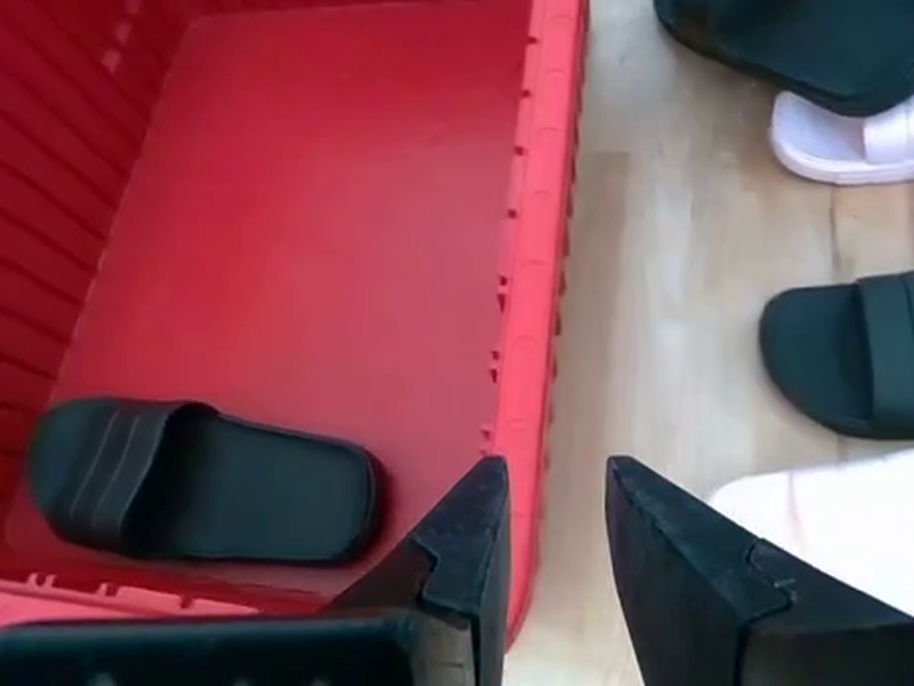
If the black slide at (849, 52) slid steadily leftward across the picture while the black thong flip-flop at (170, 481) stayed put, would their side-to-side gap shrink at first? Yes
From the camera's view, which side of the black thong flip-flop should I push, right or left, to slide it away from the black slide? Right
After mirroring the image top-to-bottom, which would appear higher, the black thong flip-flop or the black slide? The black thong flip-flop
